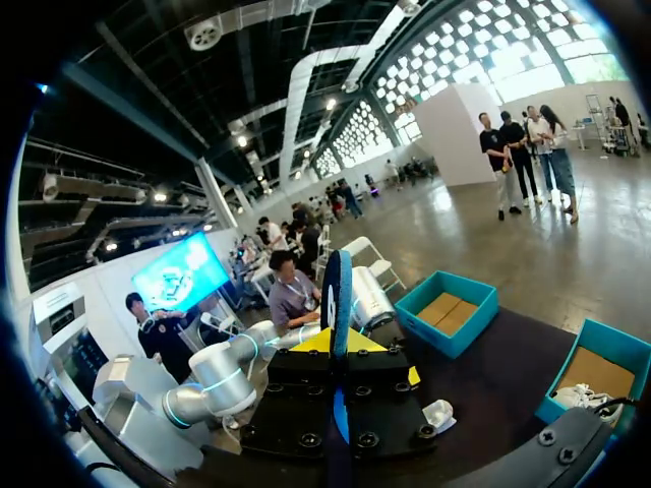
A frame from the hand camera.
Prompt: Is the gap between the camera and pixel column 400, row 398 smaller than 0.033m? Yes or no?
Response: No

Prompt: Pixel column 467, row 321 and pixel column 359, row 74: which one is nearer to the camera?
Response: pixel column 467, row 321

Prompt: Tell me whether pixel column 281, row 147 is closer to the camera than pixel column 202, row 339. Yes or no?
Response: No

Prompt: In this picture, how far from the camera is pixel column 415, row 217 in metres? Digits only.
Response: 4.81

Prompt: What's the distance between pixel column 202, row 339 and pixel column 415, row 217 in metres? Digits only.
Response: 5.07

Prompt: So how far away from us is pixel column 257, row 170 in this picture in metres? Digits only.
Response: 7.20

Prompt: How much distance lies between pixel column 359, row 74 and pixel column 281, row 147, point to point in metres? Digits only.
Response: 3.89

